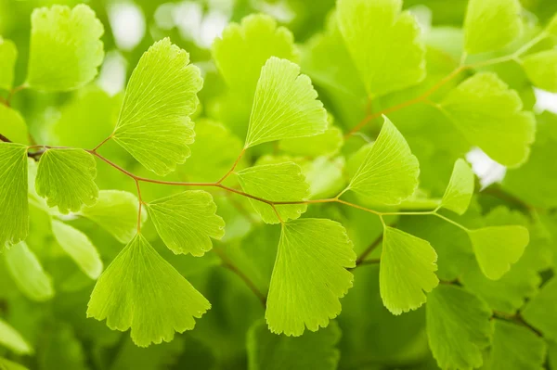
- Please report the distance between the lens and the small green leaflet at [160, 108]. (Unit: cm) No need to be exact. Number only.
= 9
- depth of pixel [317, 246]
(Unit: cm) No need to be exact. Number only.
= 9
- Give the depth of pixel [6, 149] relative to the camera. (Unit: cm) No need to be exact. Number only.
= 9
- how far away is pixel [368, 25] from the camera in this shot
(Unit: cm) No need to be exact. Number only.
= 10
